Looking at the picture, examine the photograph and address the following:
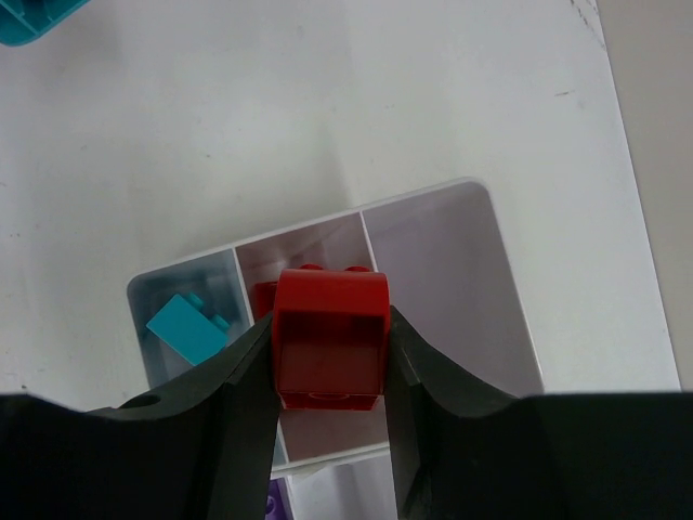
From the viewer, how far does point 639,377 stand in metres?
0.357

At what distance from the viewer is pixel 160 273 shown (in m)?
0.185

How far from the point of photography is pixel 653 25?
1.163 ft

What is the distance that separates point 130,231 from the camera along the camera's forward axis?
0.816 feet

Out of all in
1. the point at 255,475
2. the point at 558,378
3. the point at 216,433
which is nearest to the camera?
the point at 216,433

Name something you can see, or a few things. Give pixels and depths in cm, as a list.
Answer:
- white six-compartment plastic box (428, 200): 18.2 cm
- small red plastic brick (330, 314): 11.8 cm
- teal brick (186, 325): 19.0 cm

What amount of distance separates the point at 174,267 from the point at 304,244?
0.204 feet

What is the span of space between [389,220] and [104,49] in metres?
0.206

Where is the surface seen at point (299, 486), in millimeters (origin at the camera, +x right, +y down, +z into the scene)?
(-30, 135, 257)

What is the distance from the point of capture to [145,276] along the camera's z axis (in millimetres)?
183

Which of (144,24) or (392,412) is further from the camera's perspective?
(144,24)

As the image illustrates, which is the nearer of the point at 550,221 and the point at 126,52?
the point at 126,52

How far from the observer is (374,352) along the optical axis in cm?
11.9

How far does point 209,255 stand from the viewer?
0.179 metres

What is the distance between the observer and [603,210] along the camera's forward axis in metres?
0.369

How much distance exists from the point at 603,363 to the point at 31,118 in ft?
1.428

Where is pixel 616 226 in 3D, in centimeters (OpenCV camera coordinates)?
(23.5, -3.2, 37.1)

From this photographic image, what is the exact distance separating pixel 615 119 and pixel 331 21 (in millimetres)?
272
